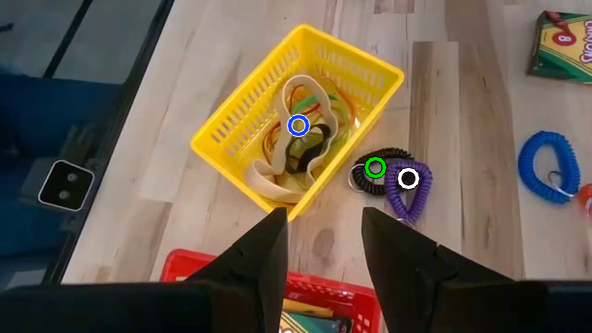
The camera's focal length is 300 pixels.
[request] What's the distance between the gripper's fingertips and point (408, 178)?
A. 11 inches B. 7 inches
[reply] B
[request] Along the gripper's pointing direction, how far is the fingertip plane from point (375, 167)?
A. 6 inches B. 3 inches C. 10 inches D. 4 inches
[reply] A
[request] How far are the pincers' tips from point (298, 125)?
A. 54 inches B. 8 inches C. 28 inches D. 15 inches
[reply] B
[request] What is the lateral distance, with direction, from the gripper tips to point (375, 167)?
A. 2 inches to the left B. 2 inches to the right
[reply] B
